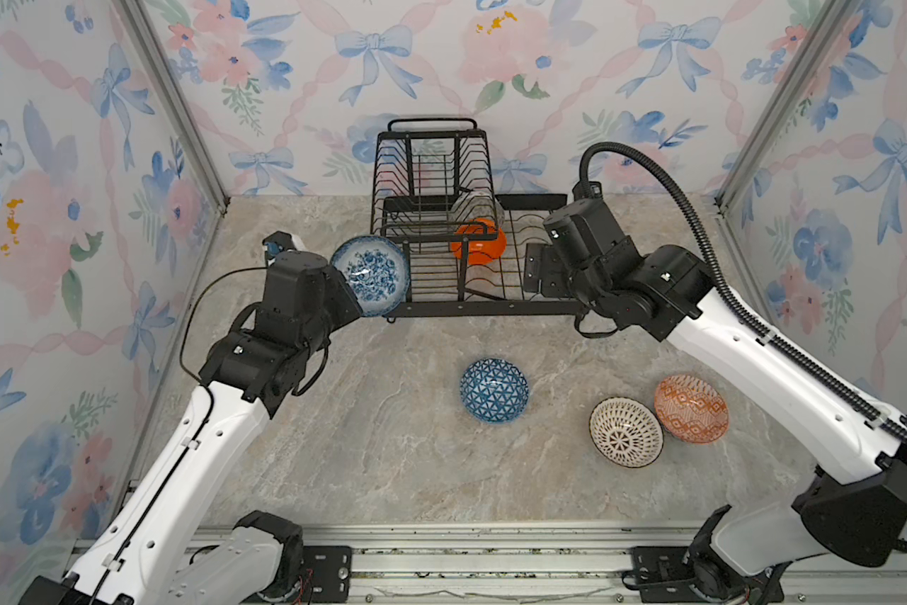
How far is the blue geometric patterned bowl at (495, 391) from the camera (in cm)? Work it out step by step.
Endpoints: (495, 358), (495, 424)
True size ≈ 10.9 cm
Apparent size = 424 - 358 = 66 px
Focal length ≈ 530 px
Distance = focal length × true size / apparent size = 530 × 10.9 / 66 = 87.5 cm
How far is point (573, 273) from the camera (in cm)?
62.1
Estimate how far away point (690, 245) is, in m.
1.142
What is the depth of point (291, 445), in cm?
87.6
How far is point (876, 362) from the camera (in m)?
0.834
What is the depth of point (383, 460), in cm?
86.2
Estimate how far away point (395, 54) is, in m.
0.989
